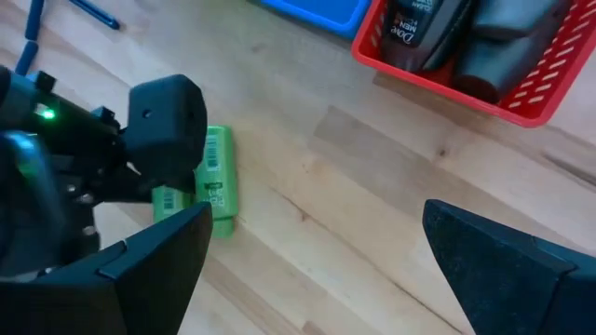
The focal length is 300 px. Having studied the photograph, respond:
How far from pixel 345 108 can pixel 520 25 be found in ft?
0.405

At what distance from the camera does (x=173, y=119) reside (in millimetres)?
182

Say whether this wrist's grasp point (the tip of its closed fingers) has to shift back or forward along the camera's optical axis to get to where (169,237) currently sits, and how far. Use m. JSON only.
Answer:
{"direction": "back", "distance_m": 0.033}

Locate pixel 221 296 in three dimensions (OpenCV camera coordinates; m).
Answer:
(-0.072, 0.124, 0.289)

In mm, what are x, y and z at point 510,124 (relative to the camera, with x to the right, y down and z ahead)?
(148, -29, 208)

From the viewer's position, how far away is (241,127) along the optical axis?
0.281m

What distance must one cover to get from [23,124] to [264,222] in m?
0.178

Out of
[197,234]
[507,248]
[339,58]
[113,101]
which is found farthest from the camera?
[113,101]

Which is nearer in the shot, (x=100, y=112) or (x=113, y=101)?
(x=100, y=112)

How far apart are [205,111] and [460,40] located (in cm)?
17.7

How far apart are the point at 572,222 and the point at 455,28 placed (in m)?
0.147

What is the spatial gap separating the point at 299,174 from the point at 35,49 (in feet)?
1.271

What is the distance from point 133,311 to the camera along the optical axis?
62 mm

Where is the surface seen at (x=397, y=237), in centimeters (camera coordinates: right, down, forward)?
(7.8, 5.5, 23.4)

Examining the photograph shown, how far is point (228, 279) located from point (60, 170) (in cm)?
16.8

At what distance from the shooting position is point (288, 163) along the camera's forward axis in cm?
26.5

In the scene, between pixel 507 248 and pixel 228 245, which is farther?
pixel 228 245

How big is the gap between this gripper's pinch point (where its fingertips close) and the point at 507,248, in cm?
5.5

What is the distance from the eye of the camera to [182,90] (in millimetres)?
190

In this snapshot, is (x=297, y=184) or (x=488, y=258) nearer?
(x=488, y=258)

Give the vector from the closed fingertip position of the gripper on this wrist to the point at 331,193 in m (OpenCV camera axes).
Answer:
(0.019, 0.004, 0.143)

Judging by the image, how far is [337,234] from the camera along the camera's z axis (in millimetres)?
250

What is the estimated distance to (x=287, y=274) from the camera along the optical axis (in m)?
0.266

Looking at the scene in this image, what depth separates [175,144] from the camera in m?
0.179

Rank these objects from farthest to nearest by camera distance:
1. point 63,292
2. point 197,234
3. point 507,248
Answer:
point 197,234 → point 507,248 → point 63,292

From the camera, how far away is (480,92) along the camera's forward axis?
182mm

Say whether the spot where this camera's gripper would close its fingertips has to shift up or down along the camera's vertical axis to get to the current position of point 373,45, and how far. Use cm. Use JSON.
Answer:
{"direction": "up", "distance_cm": 10.0}
